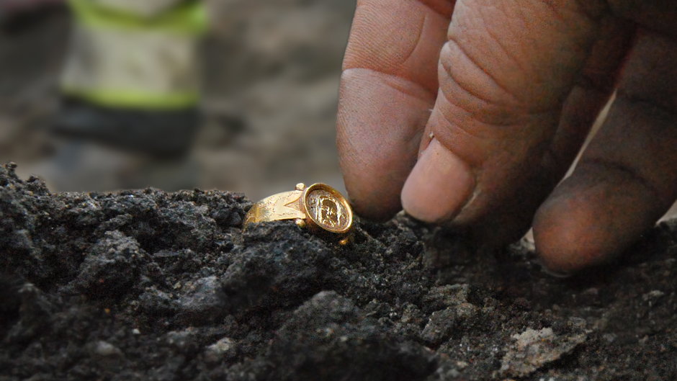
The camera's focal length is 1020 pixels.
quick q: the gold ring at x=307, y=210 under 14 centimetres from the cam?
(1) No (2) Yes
(1) No

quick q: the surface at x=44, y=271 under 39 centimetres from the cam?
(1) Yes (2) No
(1) Yes

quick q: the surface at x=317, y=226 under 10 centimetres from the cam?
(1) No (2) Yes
(1) No

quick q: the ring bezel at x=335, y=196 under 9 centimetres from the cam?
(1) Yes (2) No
(2) No

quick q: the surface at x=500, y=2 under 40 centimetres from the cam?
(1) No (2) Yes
(2) Yes

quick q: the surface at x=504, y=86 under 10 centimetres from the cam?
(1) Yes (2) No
(2) No

